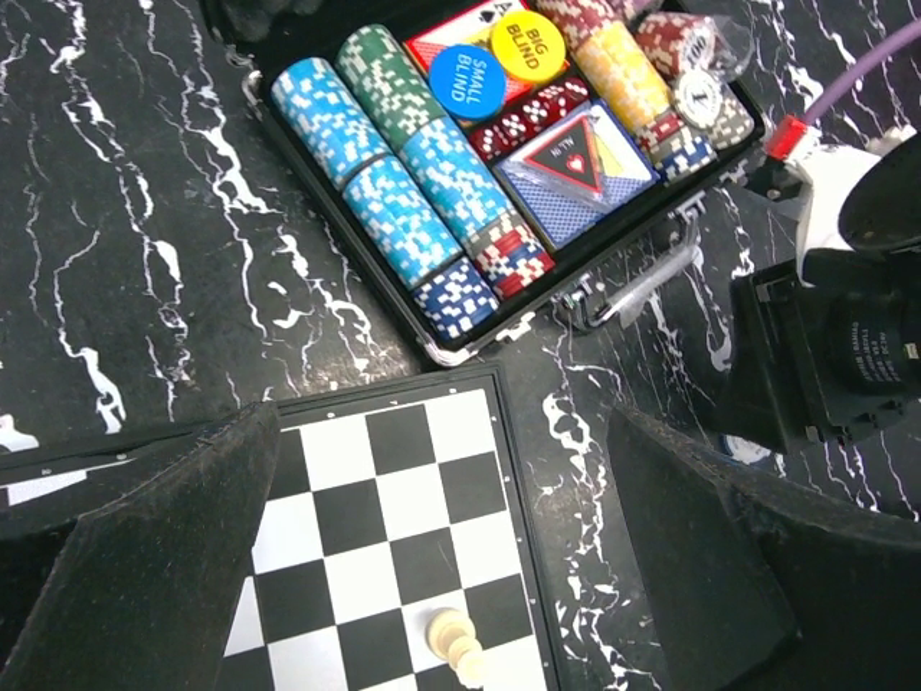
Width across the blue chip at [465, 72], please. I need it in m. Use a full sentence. The real width of the blue chip at [465, 72] is roughly 0.048 metres.
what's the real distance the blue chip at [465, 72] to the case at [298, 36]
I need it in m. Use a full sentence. A string stretched from the blue chip at [465, 72] to the case at [298, 36] would measure 0.101 metres.
